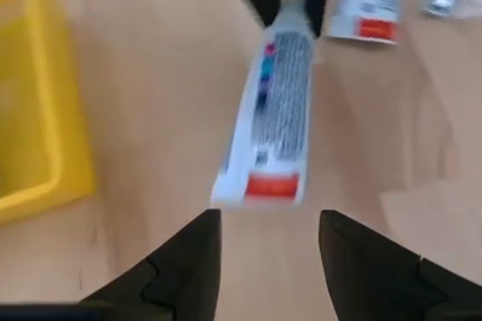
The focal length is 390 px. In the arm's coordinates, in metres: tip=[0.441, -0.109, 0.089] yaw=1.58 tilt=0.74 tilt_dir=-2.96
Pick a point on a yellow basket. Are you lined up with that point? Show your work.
Yellow basket: pixel (30, 120)
Where the gripper would land, going straight down: (286, 268)
Error right in the image ~ -0.146 m
Error up in the image ~ 0.086 m
Image right, in the arm's axes = (cos(yaw), sin(yaw)) = (cos(1.58), sin(1.58)) = (-0.009, 1.000)
Image up, in the arm's axes = (-sin(yaw), cos(yaw)) = (-1.000, -0.009)
Move = error right * image right + error up * image up = -0.146 * (-0.009, 1.000) + 0.086 * (-1.000, -0.009) = (-0.085, -0.147) m
Goal = tip + move = (0.441, -0.109) + (-0.085, -0.147) = (0.356, -0.256) m
Length of the move = sqrt((-0.085)**2 + (-0.147)**2) = 0.170 m
Lined up (within 0.02 m)? 0.170 >= 0.02, so no
